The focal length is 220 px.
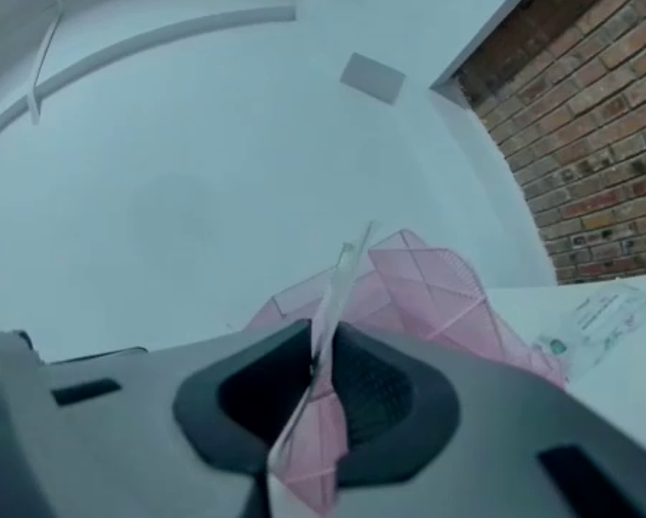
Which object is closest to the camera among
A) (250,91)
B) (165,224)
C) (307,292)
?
(307,292)

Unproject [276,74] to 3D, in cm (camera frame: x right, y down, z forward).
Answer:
(-17.3, -63.9, 58.7)

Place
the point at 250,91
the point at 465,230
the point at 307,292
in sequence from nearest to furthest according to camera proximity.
1. the point at 307,292
2. the point at 250,91
3. the point at 465,230

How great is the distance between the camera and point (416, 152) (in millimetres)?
685

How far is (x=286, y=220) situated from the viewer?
564 millimetres

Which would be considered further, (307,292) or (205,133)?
(205,133)

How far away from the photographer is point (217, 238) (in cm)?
52.1

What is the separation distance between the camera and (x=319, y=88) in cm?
61.9

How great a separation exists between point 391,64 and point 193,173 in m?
0.72

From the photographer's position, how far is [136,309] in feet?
1.51

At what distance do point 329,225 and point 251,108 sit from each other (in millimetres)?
446

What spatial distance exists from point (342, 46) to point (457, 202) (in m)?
0.69

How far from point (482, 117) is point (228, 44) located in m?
1.01

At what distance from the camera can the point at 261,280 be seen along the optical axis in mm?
540

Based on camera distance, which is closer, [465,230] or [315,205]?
[315,205]

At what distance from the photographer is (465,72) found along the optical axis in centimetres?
51.1

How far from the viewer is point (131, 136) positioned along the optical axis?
46.6cm

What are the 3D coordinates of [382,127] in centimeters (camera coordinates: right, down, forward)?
(21.4, -46.0, 66.3)

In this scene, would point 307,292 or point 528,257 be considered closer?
point 307,292

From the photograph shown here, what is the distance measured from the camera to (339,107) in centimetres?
63.1

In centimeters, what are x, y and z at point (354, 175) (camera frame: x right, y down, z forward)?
(9.4, -25.2, 62.0)

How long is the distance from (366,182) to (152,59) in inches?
36.92

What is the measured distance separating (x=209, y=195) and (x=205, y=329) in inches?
13.38
